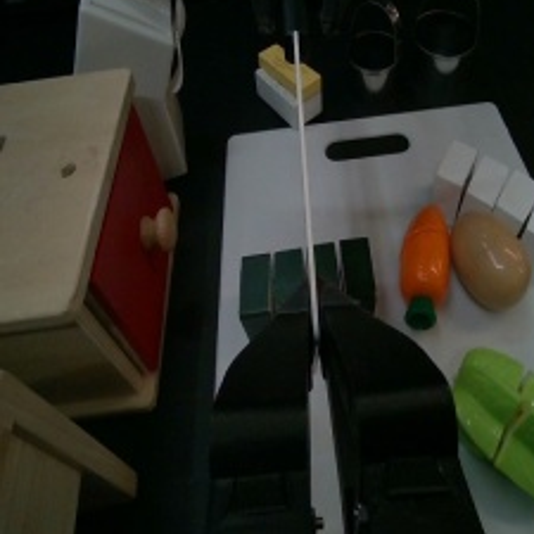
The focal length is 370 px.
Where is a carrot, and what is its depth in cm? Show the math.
Location: (426, 252)
Endpoints: (402, 267), (449, 267)
Size in pixels = 449 - 402 = 47 px
Actual size ~ 3.0 cm
Depth = focal length * actual size / size in pixels = 370 * 3.0 / 47 = 23.6 cm
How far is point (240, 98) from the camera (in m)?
0.387
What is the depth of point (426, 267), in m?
0.238
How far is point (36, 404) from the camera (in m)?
0.147
